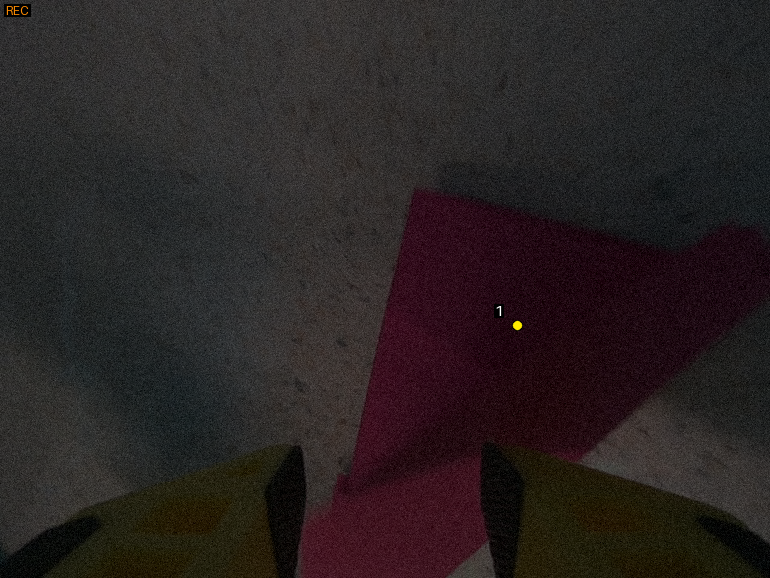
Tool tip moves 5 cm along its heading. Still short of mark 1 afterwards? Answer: nope
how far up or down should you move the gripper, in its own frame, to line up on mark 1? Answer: 1.3 cm up
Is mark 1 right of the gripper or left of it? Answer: right
